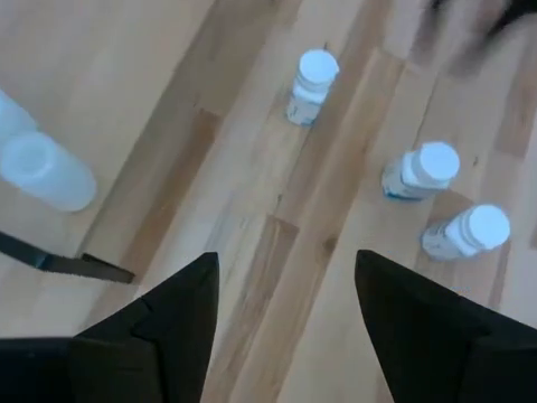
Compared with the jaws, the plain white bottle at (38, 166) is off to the left.
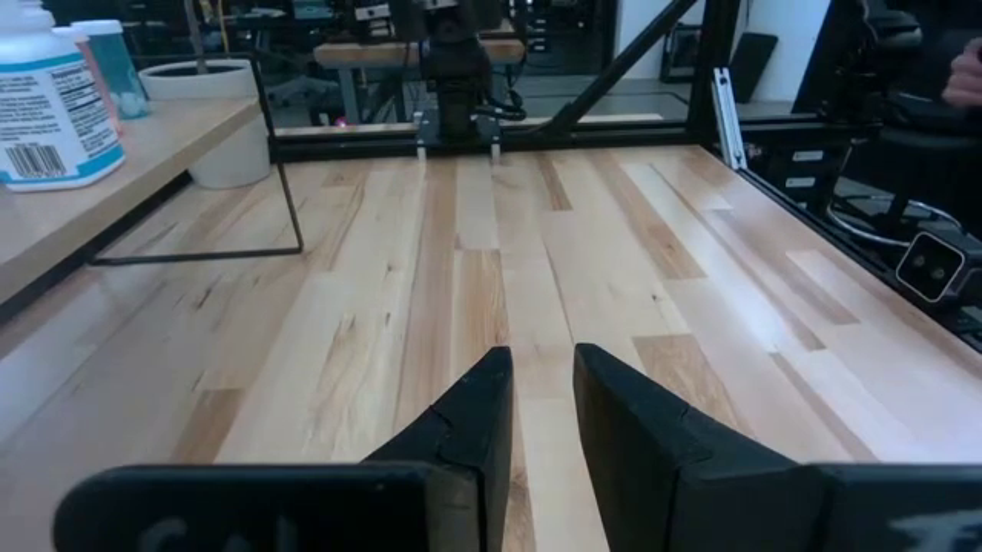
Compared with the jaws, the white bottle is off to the left.
